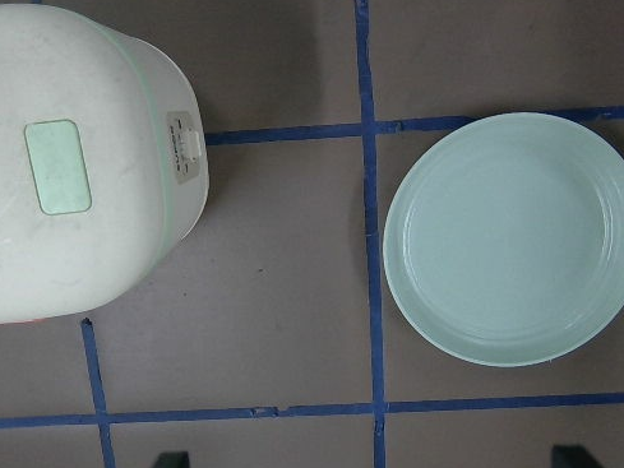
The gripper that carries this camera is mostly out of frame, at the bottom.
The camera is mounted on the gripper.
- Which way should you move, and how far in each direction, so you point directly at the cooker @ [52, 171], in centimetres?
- 14.5 centimeters to the left, 8.4 centimeters up
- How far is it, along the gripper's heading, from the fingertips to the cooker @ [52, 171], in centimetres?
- 13.8 centimeters
